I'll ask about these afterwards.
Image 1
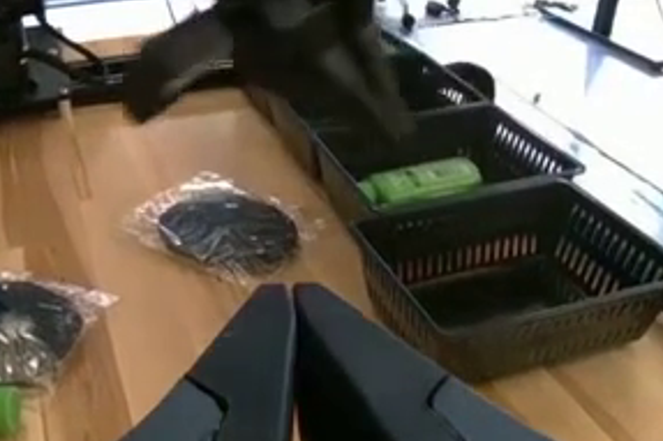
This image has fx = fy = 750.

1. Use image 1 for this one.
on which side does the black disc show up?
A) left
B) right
A
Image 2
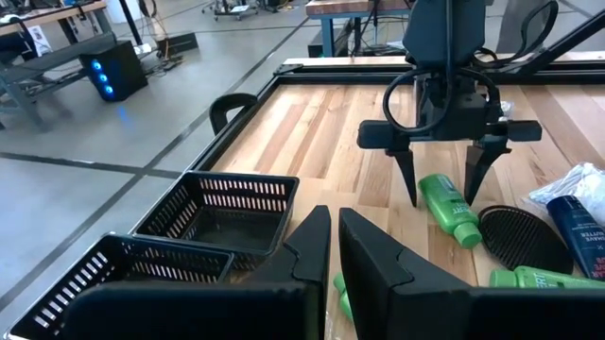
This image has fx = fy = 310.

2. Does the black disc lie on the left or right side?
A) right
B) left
A
